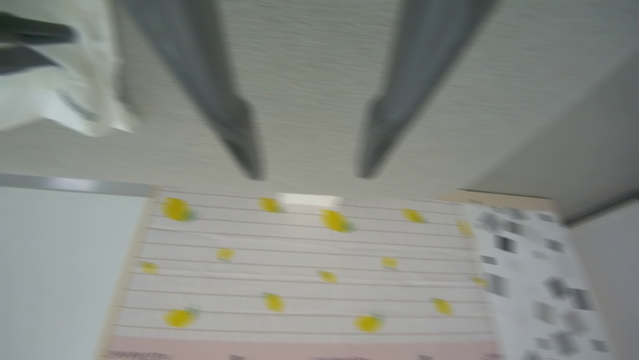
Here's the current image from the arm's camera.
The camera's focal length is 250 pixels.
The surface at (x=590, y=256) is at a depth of one hundred thirty-four centimetres.
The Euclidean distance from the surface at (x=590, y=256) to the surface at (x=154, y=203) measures two hundred twenty-five centimetres.
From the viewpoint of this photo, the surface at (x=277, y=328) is seventy-six centimetres away.
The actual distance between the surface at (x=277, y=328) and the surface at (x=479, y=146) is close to seventy-four centimetres.
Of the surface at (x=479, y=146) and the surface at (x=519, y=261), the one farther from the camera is the surface at (x=519, y=261).
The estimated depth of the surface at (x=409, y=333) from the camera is eighty-one centimetres.
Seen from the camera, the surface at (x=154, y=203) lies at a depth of eighty-nine centimetres.
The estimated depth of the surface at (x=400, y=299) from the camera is eighty-six centimetres.
